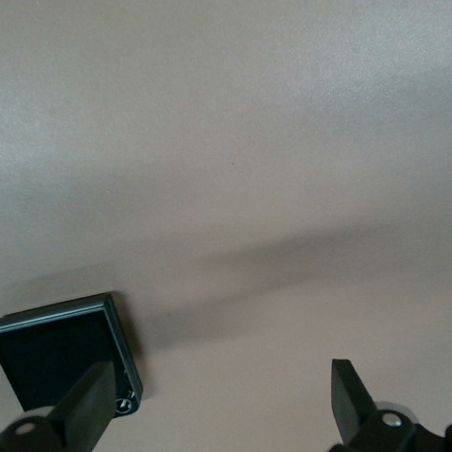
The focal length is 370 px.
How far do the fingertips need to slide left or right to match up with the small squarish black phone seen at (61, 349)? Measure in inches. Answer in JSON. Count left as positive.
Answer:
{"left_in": 4.1}
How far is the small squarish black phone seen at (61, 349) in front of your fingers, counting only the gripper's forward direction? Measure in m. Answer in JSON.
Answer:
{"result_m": 0.058}
